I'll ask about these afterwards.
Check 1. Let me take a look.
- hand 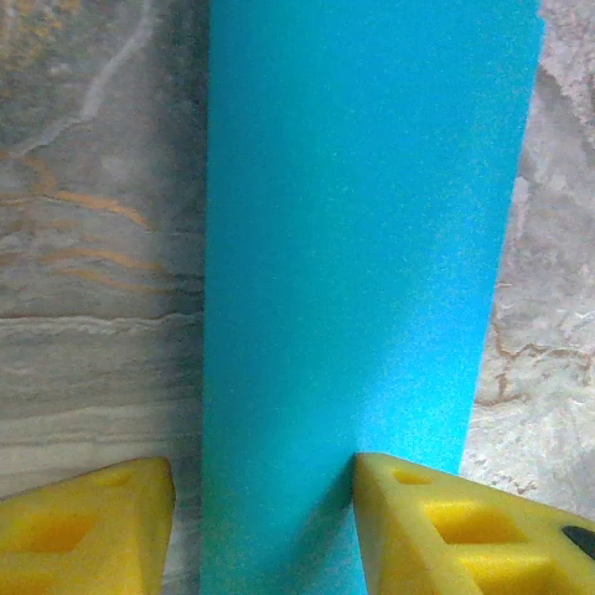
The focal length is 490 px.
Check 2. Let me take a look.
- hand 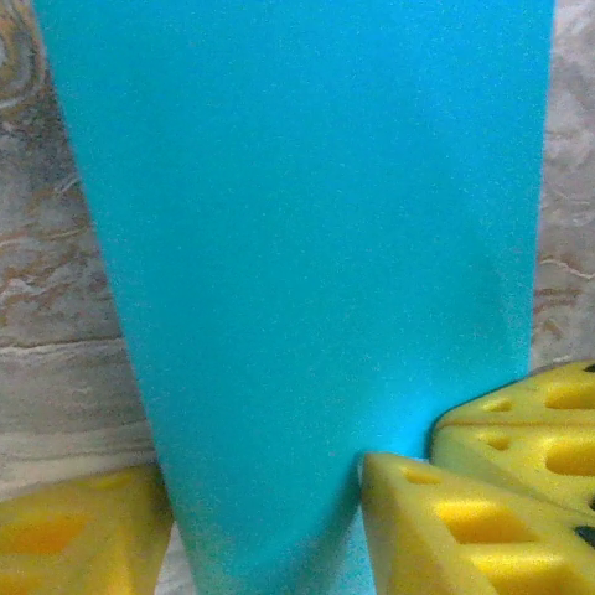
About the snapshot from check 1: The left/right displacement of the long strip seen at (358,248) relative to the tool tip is 2 cm right.
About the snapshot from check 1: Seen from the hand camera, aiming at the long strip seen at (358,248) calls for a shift up.
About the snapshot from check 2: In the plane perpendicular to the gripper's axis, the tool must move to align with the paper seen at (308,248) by 1 cm right and 5 cm up.
